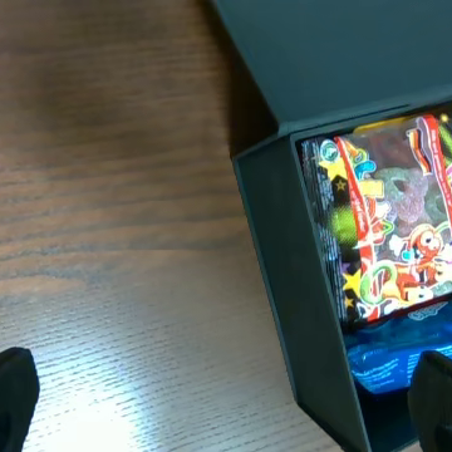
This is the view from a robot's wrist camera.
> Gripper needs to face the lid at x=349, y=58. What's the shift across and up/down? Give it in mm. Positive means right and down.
72, -57
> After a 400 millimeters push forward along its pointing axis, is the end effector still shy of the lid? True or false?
false
